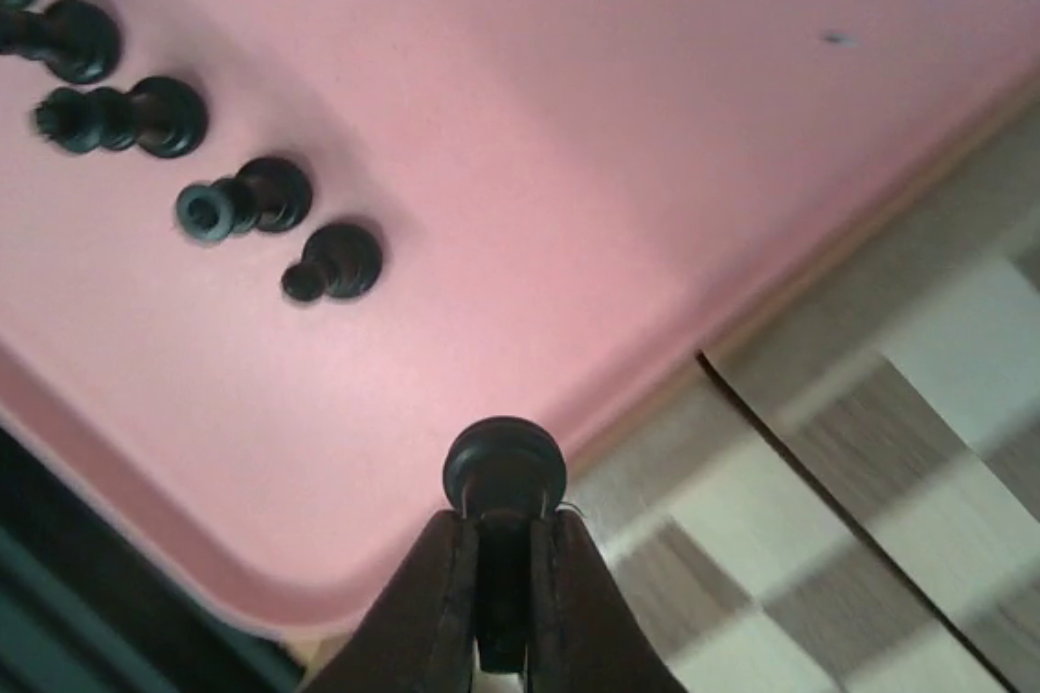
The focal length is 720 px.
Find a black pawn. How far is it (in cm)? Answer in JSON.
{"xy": [339, 265], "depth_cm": 16.3}
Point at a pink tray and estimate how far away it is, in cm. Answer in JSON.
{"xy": [555, 67], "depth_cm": 16.3}
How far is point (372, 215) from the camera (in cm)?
17.6
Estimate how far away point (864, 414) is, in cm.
15.2
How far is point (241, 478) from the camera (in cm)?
19.8
